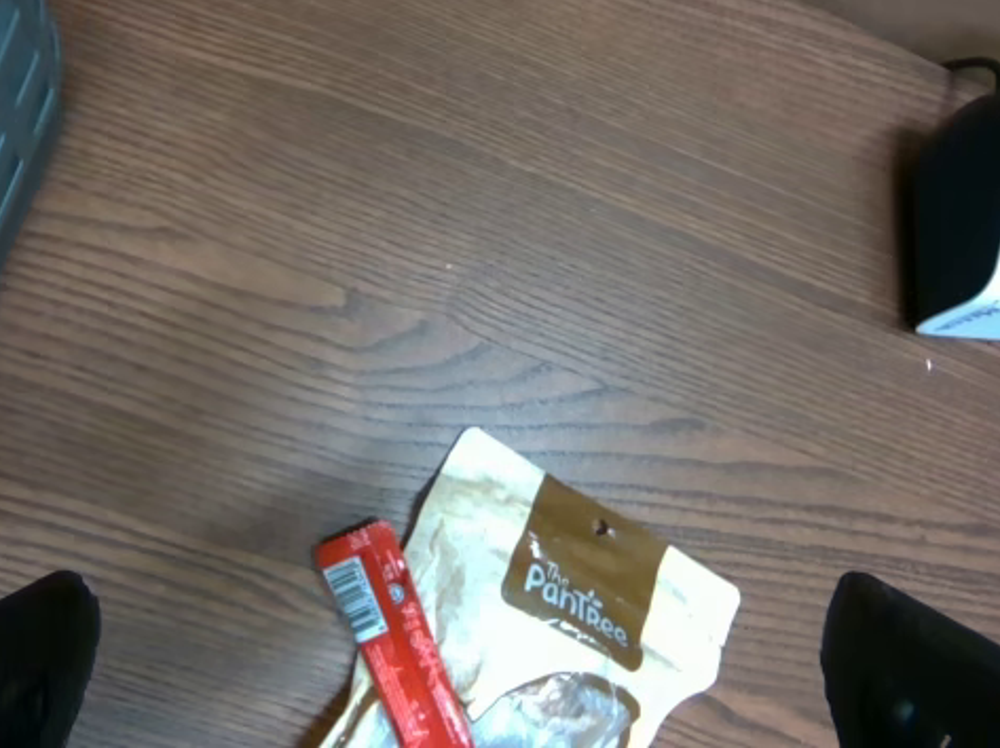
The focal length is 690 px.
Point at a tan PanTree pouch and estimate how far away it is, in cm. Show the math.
Pixel: (580, 618)
Edges: (409, 546), (674, 705)
Span in the image = sqrt((674 - 409)**2 + (705 - 546)**2) = 309 px
Physical span ~ 13.6 cm
Depth = focal length * physical span / span in the image = 690 * 13.6 / 309 = 30.4 cm
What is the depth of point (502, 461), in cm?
31.3
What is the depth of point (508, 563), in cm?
28.8
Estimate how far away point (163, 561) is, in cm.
28.1
